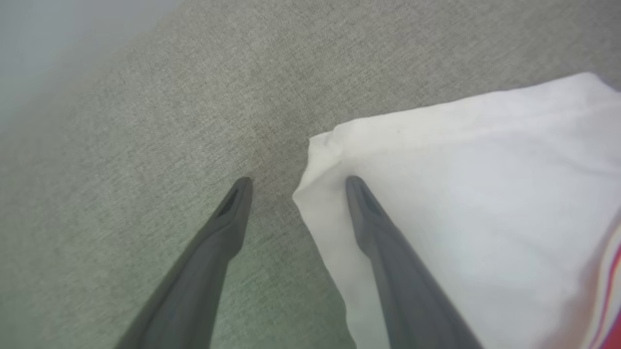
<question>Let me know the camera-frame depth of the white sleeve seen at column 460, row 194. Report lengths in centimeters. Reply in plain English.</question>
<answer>That's 9.4 centimetres.</answer>
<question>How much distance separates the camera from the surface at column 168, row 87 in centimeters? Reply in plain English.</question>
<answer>12.3 centimetres, roughly.</answer>
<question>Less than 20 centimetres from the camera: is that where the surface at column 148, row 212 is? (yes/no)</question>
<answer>Yes.</answer>
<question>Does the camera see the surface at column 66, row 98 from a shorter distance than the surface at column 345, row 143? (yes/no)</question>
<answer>No.</answer>
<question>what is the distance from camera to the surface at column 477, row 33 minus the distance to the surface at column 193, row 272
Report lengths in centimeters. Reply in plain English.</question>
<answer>4.7 centimetres behind.</answer>
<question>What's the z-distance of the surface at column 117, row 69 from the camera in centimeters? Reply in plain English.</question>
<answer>13.0 centimetres from the camera.</answer>
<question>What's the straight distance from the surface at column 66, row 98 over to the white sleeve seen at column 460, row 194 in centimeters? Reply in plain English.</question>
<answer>About 21.1 centimetres apart.</answer>
